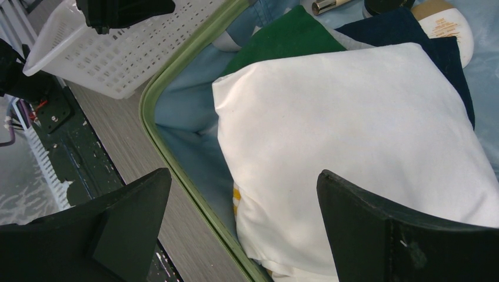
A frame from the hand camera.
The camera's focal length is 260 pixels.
Is the right half of the image free of the white bottle seen at (x=442, y=20)? Answer: No
To approach the white bottle seen at (x=442, y=20) from its side facing away from the gripper, should you come in from the left or right, in the camera's view? Answer: Right
